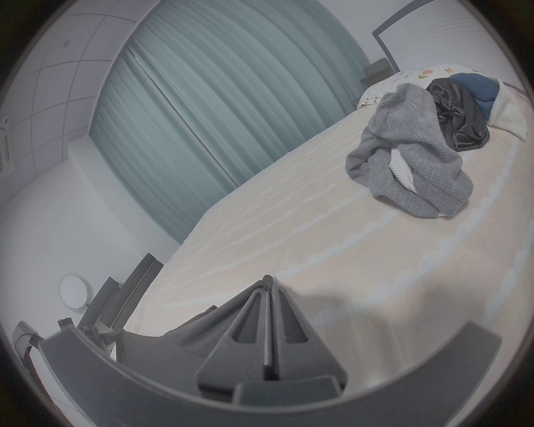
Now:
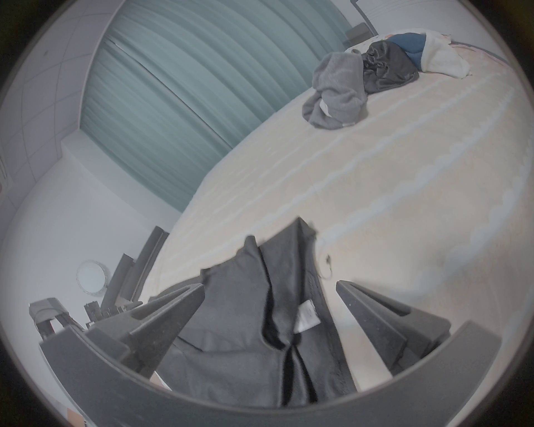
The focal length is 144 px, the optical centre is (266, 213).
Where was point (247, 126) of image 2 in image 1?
[258, 164]
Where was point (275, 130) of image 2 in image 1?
[295, 180]
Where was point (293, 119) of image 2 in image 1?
[322, 169]
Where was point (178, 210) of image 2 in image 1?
[177, 241]
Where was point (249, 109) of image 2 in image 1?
[261, 147]
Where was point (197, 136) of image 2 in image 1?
[204, 168]
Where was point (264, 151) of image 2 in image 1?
[283, 213]
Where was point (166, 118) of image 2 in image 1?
[174, 144]
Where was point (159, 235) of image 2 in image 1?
[150, 263]
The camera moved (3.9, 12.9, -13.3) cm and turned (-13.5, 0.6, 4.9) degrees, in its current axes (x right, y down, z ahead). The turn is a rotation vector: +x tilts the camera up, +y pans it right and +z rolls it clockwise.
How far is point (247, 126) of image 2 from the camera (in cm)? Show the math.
In image 1: (258, 164)
Lens distortion: too large to triangulate
Depth by eye ≈ 127.9 cm
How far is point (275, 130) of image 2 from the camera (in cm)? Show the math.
In image 1: (295, 180)
Lens distortion: too large to triangulate
Depth by eye ≈ 56.0 cm
